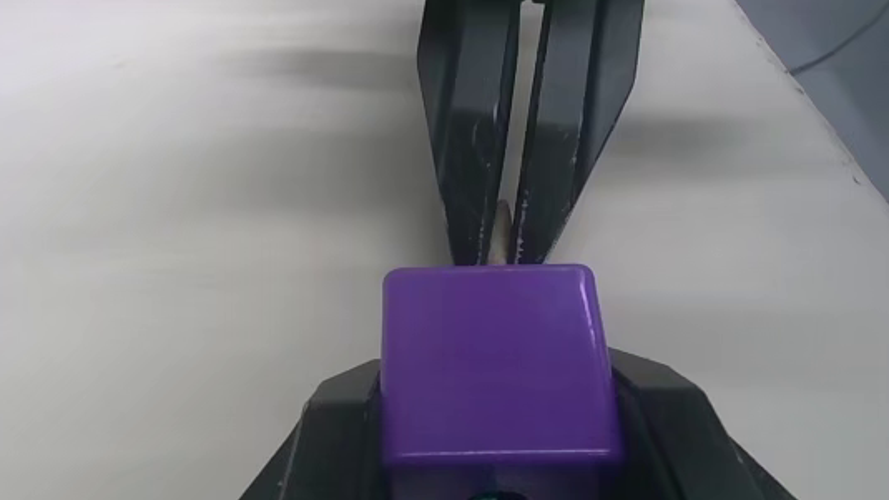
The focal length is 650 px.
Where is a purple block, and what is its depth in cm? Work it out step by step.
Pixel: (497, 387)
Edge pixels: (383, 409), (614, 401)
Apparent size = √((614 - 383)² + (409 - 401)²) = 231 px
Actual size ≈ 2.8 cm
Depth = focal length × actual size / apparent size = 650 × 2.8 / 231 = 7.9 cm
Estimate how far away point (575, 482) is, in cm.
7.8
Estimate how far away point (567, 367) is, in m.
0.080
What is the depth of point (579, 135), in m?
0.103
